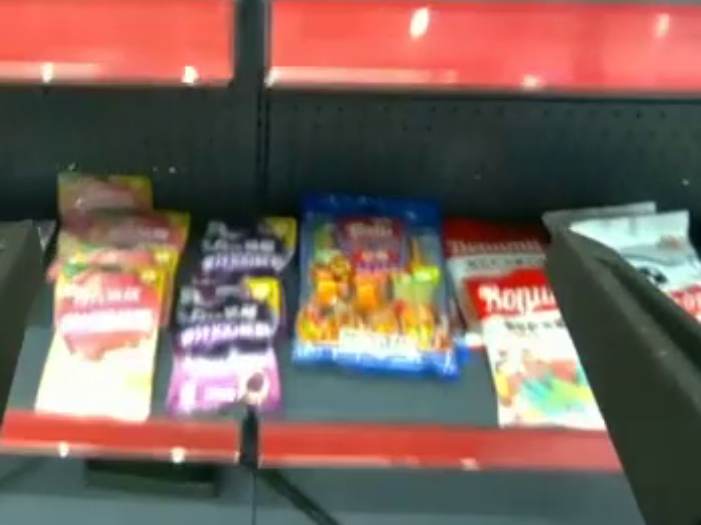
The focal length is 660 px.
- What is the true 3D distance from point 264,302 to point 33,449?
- 26.7 cm
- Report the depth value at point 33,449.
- 58.6 cm
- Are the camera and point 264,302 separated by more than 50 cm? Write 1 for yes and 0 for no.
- 1
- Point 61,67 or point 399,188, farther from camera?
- point 399,188
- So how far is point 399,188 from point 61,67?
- 50.8 cm
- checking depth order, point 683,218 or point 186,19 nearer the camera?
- point 186,19
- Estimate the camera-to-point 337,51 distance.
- 32.7 cm
